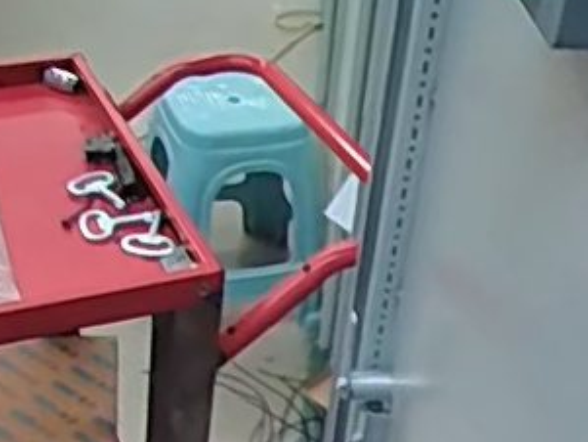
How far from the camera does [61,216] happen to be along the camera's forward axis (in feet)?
2.887

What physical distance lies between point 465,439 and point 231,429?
1.038 meters

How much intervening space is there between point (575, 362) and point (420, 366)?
0.116 meters

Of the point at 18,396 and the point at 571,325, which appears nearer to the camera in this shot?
the point at 571,325

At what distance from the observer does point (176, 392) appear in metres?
0.854

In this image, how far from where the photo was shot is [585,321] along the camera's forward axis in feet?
2.716

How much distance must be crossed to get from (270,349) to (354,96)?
881mm

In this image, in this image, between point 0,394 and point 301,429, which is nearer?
point 0,394

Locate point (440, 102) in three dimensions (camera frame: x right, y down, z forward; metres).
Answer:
(0.098, -0.079, 0.734)

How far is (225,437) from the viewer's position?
6.096ft

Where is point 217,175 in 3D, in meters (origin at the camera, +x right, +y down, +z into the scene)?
(-0.138, -0.083, 1.982)

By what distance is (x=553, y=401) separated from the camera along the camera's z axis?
2.812ft

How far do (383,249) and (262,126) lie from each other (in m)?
1.071

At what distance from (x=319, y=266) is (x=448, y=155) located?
0.157m

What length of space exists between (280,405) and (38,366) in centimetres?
89.4

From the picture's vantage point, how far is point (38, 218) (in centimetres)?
87.7

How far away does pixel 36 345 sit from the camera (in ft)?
3.680

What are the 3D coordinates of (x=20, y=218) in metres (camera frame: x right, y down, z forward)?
(-0.227, -0.002, 0.899)

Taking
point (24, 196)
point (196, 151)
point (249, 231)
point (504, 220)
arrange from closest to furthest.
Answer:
1. point (504, 220)
2. point (24, 196)
3. point (196, 151)
4. point (249, 231)

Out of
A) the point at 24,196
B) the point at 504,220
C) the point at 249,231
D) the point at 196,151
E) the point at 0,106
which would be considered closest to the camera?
the point at 504,220

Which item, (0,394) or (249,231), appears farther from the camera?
(249,231)

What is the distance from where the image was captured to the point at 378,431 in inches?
33.67

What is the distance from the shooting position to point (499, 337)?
0.840m
